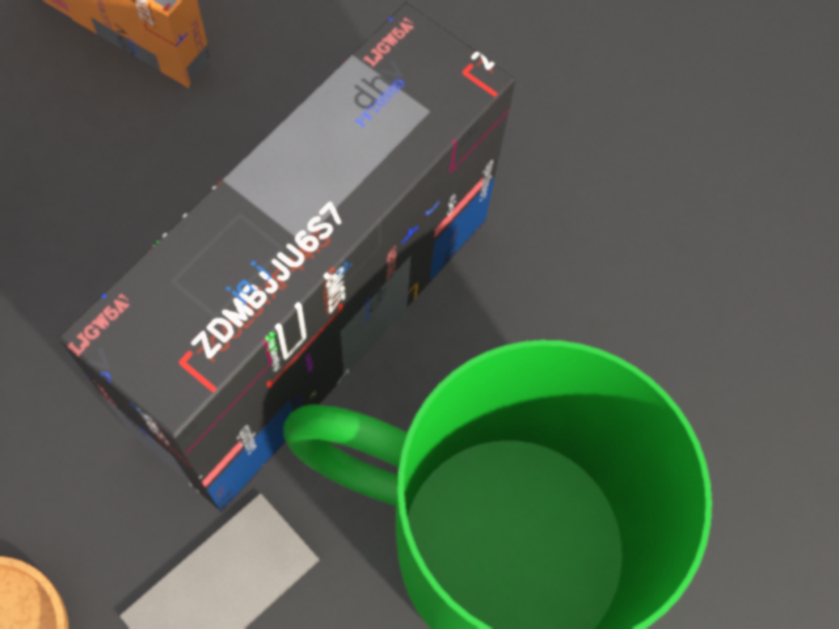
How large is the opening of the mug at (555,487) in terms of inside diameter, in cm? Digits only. 8.1
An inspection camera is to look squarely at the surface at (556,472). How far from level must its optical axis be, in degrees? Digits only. 90
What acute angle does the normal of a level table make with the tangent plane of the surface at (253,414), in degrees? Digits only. 0
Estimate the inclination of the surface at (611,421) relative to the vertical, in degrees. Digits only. 1
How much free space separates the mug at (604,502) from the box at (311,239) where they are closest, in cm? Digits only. 0.9
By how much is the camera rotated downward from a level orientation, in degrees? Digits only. 68
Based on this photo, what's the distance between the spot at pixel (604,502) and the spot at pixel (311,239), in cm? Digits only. 14.8
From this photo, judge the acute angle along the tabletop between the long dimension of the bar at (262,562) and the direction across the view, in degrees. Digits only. 43
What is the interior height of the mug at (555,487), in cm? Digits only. 9.2
